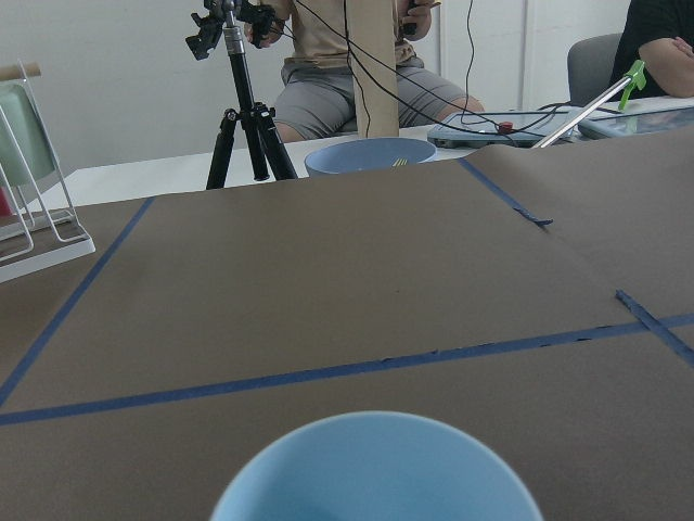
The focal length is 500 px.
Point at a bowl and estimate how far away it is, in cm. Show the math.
Pixel: (372, 152)
Opposite edges: (304, 161), (434, 146)
Span in pixels = √((434 − 304)² + (161 − 146)²) = 131 px
True span ≈ 19.7 cm
Distance = focal length × true span / span in pixels = 500 × 19.7 / 131 = 75.2 cm
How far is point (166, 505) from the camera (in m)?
0.23
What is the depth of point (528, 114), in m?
1.17
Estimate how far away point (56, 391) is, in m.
0.31
